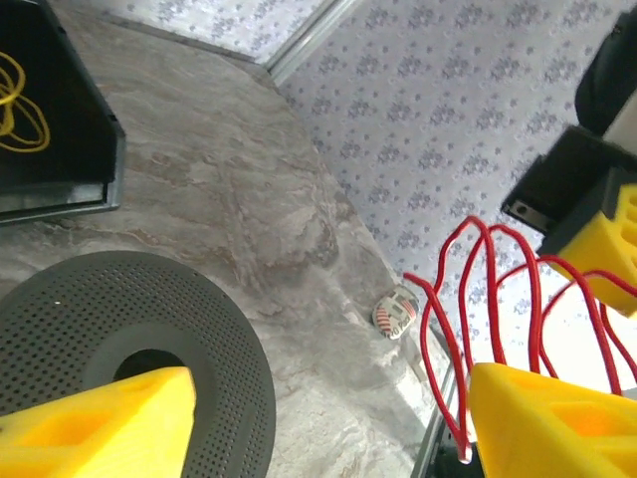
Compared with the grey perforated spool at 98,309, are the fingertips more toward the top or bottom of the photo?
The fingertips are nearer the bottom of the photo than the grey perforated spool at 98,309.
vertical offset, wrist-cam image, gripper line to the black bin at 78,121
Nudge it 2.1 cm up.
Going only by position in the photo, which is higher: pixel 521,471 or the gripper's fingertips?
The gripper's fingertips are higher in the photo.
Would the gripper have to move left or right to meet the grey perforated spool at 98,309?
That's left.
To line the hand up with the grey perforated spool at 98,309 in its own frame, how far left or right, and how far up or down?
It's 14.4 cm left and 7.3 cm down.
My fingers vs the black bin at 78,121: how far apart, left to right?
Approximately 21.2 cm left.
